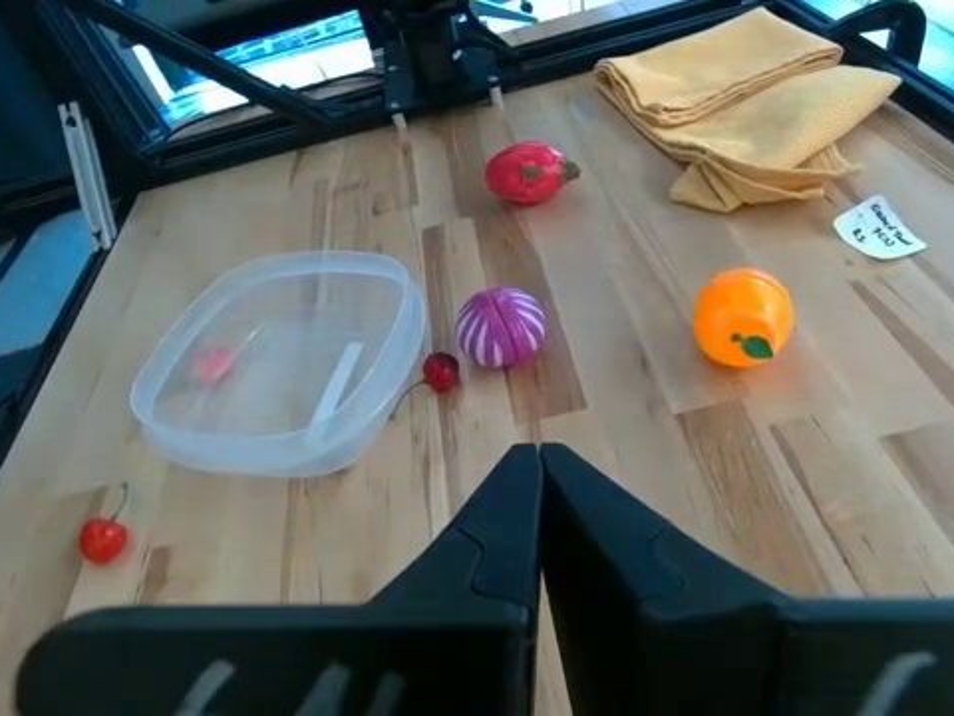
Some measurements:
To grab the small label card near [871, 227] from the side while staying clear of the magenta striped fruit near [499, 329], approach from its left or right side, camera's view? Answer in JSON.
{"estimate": "right"}
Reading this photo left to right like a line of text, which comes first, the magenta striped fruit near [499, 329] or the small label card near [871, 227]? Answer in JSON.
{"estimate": "the magenta striped fruit"}
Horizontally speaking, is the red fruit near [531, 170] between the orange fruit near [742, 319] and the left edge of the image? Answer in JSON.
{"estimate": "yes"}
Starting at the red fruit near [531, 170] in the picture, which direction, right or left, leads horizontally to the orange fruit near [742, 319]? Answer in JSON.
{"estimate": "right"}
